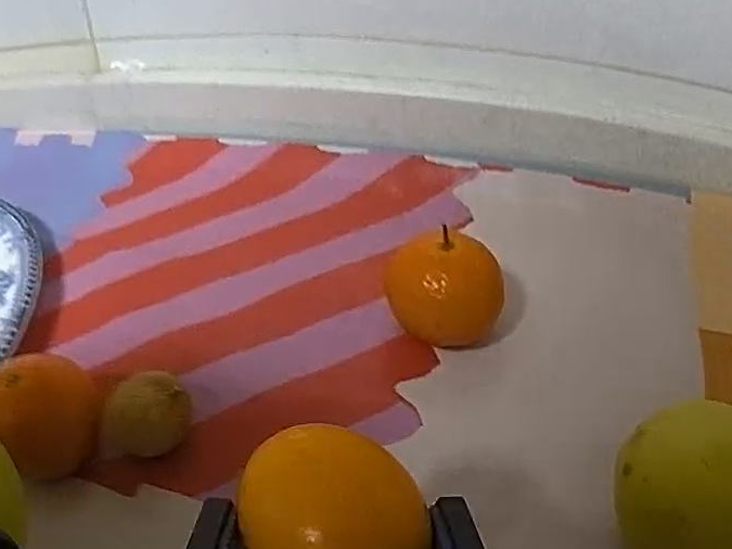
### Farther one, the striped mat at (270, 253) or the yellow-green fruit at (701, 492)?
striped mat

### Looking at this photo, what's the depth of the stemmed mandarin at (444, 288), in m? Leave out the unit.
0.22

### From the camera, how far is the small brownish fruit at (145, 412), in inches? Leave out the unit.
8

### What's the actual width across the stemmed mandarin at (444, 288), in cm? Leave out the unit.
4

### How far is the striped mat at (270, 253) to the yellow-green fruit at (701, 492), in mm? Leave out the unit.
191

